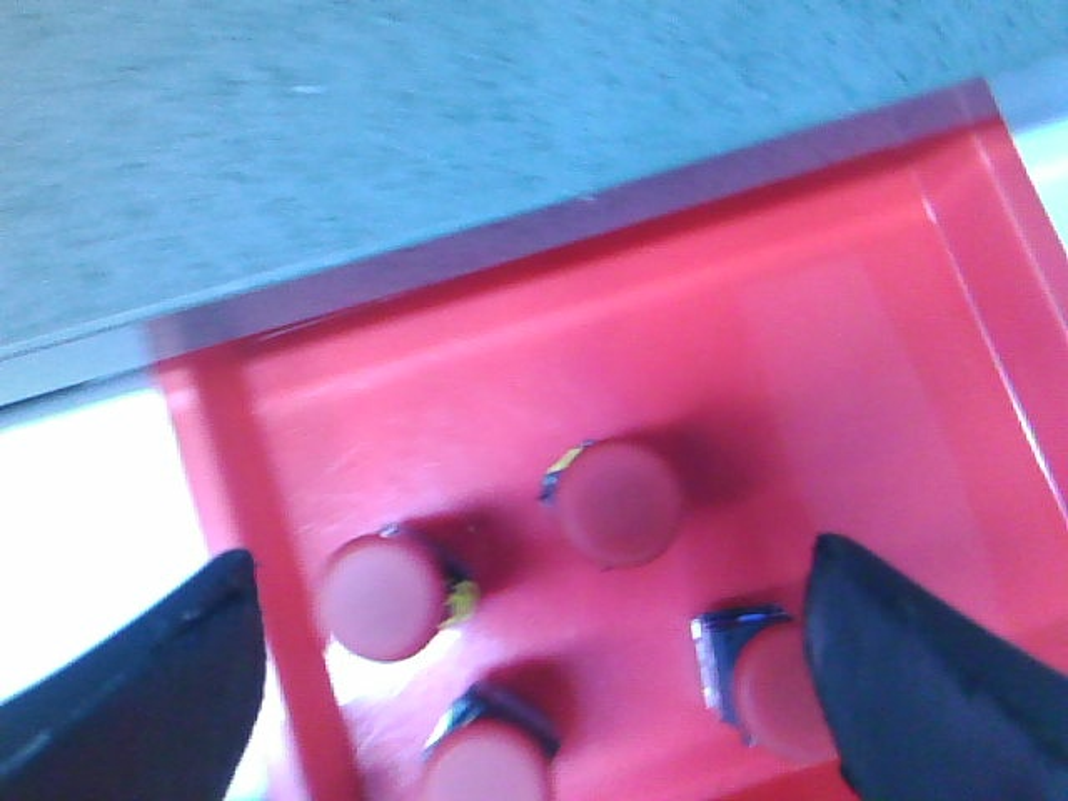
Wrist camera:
camera fixed. does the red tray at (x=836, y=342) move left or right to get centred horizontally?
Answer: left
To bring the red cap at (x=384, y=591) to the red tray at (x=836, y=342), should the robot move it toward the left or the right side of the image?
Answer: right
Which way in the image, up or down, should the robot move the red cap at (x=384, y=591) to put it at the red tray at (x=836, y=342)?
Answer: up
Is the 5 centimeters opening of the gripper too small for the red cap at (x=384, y=591)? (Y/N)
Answer: N
